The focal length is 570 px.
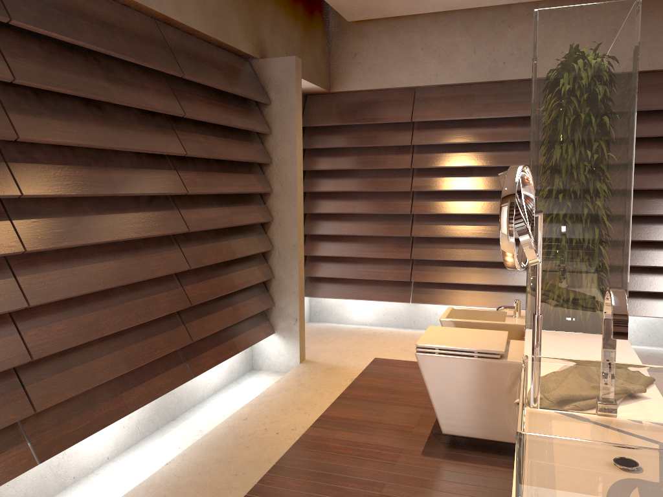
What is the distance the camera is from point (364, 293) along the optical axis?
5012 mm

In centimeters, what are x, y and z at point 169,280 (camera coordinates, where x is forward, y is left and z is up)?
(285, 80, -16)

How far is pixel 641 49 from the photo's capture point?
13.7 ft

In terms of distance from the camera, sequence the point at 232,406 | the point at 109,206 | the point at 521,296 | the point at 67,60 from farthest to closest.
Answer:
the point at 521,296 → the point at 232,406 → the point at 109,206 → the point at 67,60

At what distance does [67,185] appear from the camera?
2.14 m

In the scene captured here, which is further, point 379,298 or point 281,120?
point 379,298

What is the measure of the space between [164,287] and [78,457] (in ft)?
2.70

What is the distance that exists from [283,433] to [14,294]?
54.1 inches

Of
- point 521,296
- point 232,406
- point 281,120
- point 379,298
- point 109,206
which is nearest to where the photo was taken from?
point 109,206

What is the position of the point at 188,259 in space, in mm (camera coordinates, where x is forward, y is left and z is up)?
(2911, 724, -54)

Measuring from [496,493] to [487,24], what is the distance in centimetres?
360

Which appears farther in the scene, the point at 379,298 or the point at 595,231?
the point at 379,298

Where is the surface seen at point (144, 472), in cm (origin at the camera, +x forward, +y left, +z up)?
(251, 82, -98)

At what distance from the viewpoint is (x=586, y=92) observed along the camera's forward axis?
2079 millimetres

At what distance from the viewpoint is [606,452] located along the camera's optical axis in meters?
0.78

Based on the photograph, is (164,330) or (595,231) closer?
(595,231)

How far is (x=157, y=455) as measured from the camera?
8.78 ft

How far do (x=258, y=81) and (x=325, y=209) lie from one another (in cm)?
158

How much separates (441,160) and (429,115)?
1.23ft

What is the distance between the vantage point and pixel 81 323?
7.38ft

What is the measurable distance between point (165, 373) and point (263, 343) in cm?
118

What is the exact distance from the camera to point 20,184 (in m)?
1.94

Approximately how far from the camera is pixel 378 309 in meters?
5.14
